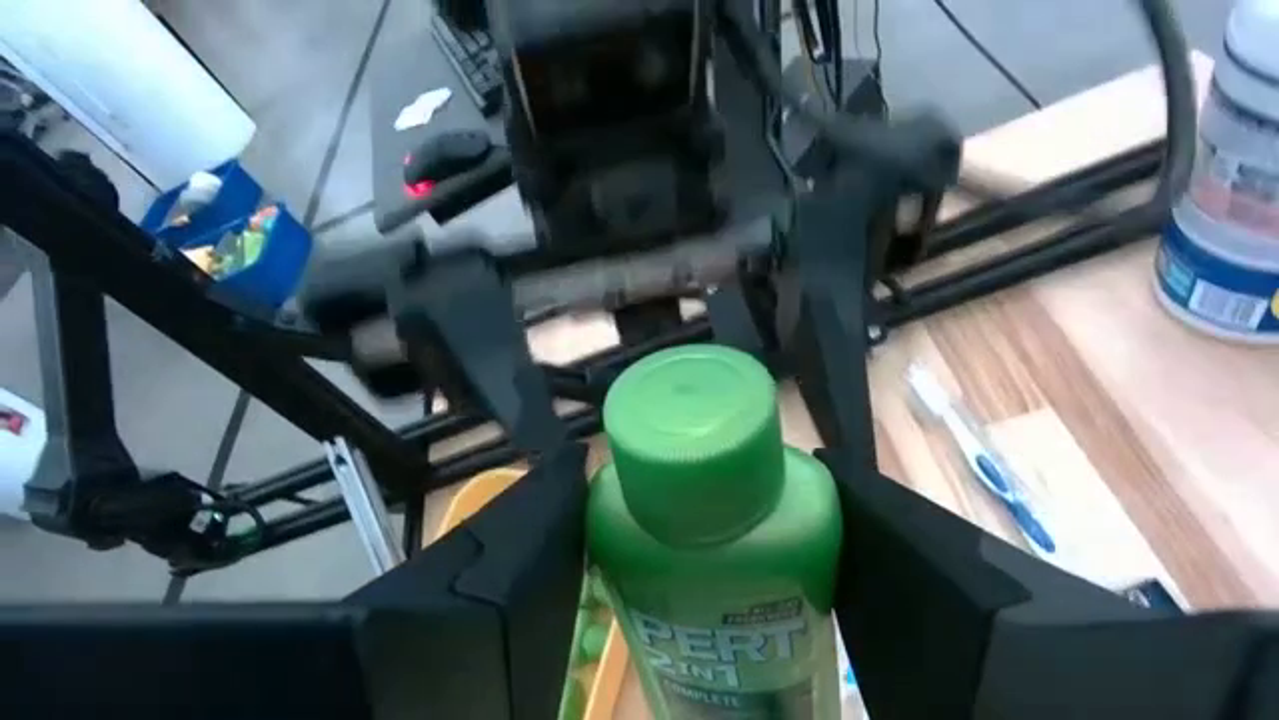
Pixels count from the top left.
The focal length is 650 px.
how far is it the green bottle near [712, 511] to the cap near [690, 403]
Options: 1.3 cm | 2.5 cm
1.3 cm
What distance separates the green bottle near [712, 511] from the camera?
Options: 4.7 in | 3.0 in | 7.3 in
3.0 in
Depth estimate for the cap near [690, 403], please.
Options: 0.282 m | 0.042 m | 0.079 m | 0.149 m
0.079 m
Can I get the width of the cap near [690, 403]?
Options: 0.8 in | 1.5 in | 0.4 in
0.8 in
